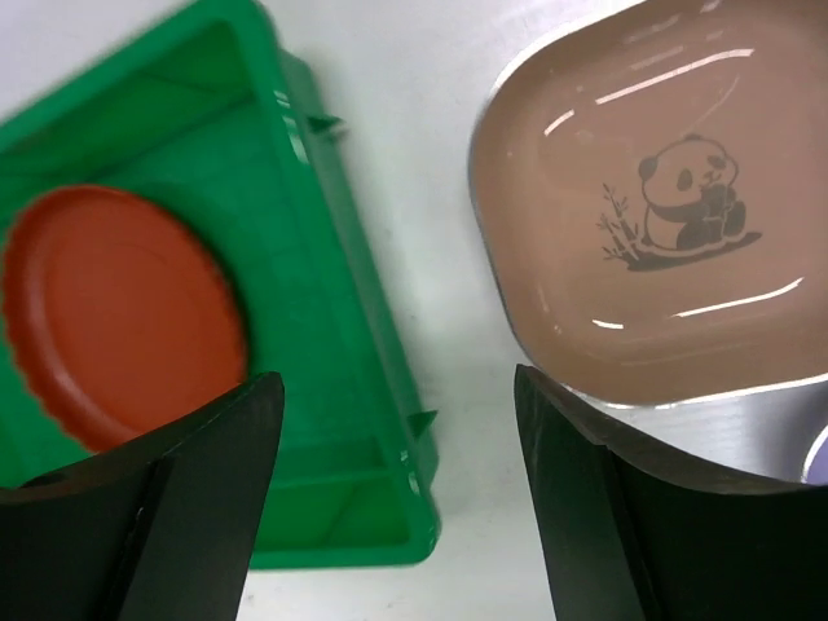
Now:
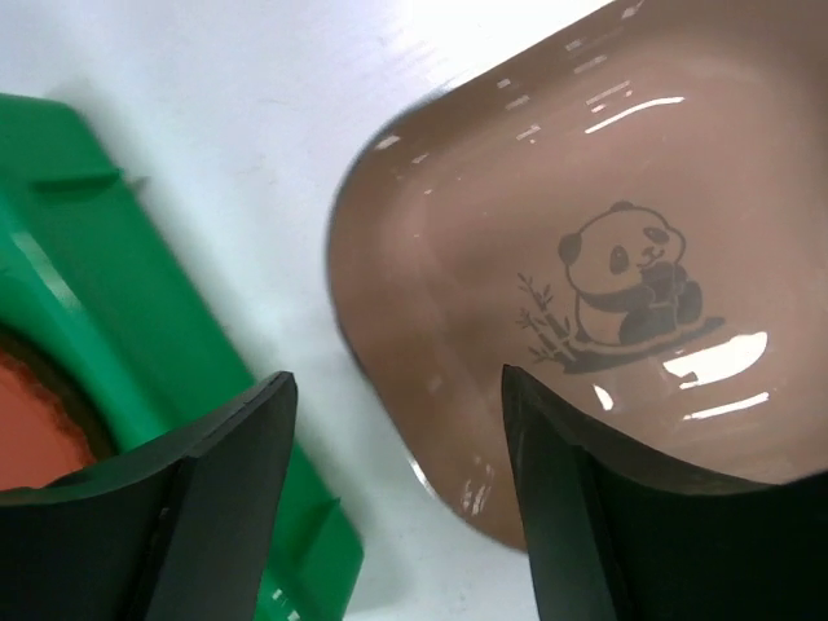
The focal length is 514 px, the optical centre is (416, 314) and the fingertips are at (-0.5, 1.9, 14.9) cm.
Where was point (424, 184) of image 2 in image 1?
[541, 110]
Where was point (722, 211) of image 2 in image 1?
[771, 146]
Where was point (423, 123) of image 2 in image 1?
[548, 60]
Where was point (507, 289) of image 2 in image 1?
[593, 197]
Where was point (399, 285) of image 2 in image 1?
[513, 186]
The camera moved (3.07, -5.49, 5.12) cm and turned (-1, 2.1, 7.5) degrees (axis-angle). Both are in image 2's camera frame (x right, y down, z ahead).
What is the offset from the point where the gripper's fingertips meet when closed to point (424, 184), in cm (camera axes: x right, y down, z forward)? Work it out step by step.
In image 1: (541, 110)
Lens distortion: small
With the camera's turn undone = (541, 110) rotated by (1, -2.1, -7.5) degrees = (494, 88)
Shift in y = 88 − 184 = -96 px
Pixels from centre = 88 − 314 = -226 px
Depth = (focal length × move down − pixels from centre × move ahead) ÷ shift = (514 × (-5.49) − (-226) × 5.12) ÷ (-96) = (-2821.86 − (-1157.12)) ÷ (-96) = -1664.74 ÷ (-96) = 17.3 cm
Right of the camera = (x − centre x) × depth ÷ focal length = (424 − 416) × 17.3 ÷ 514 = 0.3 cm
Down from the camera = (y − centre y) × depth ÷ focal length = (184 − 314) × 17.3 ÷ 514 = -4.4 cm
Offset = (right, down, depth) − fingertips = (0.3, -4.4, 17.3) − (-0.5, 1.9, 14.9) = (0.8, -6.3, 2.4) cm
Between the fingers? no
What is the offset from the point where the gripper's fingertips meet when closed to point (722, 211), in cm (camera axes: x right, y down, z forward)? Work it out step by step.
In image 1: (771, 146)
Lens distortion: small
With the camera's turn undone = (771, 146) rotated by (1, -2.1, -7.5) degrees = (721, 97)
Shift in y = 97 − 211 = -114 px
Pixels from centre = 97 − 314 = -217 px
Depth = (focal length × move down − pixels from centre × move ahead) ÷ shift = (514 × (-5.49) − (-217) × 5.12) ÷ (-114) = (-2821.86 − (-1111.04)) ÷ (-114) = -1710.82 ÷ (-114) = 15.0 cm
Right of the camera ≈ 9.1 cm
Down from the camera ≈ -3.0 cm
Offset = (right, down, depth) − fingertips = (9.1, -3.0, 15.0) − (-0.5, 1.9, 14.9) = (9.6, -4.9, 0.1) cm
Between the fingers? no
